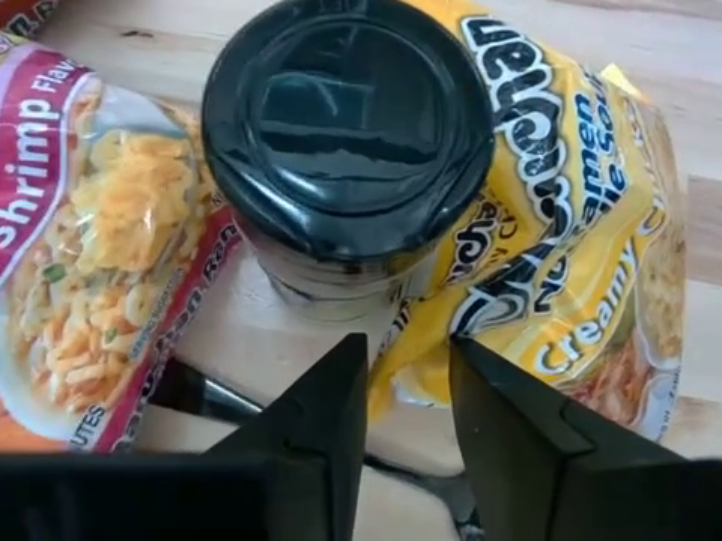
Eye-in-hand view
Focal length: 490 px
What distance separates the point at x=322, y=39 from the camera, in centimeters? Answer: 7.2
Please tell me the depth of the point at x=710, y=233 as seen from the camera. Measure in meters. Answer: 0.189
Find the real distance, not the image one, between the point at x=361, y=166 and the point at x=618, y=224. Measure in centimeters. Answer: 7.4
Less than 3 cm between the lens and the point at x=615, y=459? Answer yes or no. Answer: No
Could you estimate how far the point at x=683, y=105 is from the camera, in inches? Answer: 7.9
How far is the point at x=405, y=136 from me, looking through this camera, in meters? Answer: 0.069
